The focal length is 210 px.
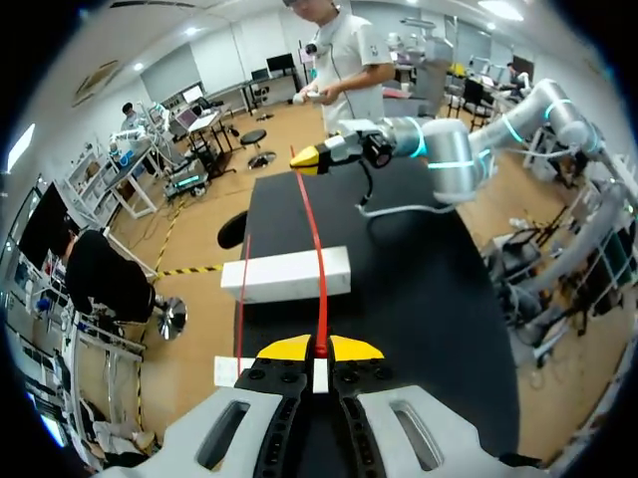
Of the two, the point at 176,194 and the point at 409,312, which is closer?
the point at 409,312

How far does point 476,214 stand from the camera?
1.505m

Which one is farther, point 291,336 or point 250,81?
point 250,81

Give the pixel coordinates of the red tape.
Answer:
[317,250]

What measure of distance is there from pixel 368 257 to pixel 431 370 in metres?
0.325

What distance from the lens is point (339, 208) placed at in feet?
2.131

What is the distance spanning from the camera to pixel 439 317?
0.422 meters

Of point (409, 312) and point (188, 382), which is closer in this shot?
point (409, 312)

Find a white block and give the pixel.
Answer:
[290,276]

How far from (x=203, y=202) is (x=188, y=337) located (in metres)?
1.469

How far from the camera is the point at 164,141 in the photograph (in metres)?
1.844

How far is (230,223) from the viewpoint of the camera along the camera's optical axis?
33.58 inches

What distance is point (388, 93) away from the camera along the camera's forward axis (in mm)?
1352

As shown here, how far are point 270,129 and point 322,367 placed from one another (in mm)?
3405

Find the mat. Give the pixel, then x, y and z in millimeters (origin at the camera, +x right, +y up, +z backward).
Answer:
[419, 300], at (226, -128, -455)

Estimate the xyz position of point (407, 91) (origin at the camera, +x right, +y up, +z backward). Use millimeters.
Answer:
(708, 1320, -1331)

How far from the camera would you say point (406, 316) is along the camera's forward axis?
1.442ft

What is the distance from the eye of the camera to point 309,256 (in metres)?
0.431

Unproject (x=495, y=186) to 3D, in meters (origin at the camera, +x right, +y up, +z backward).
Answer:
(1.885, 0.654, -1.675)

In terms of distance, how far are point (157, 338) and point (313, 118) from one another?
356.1 centimetres
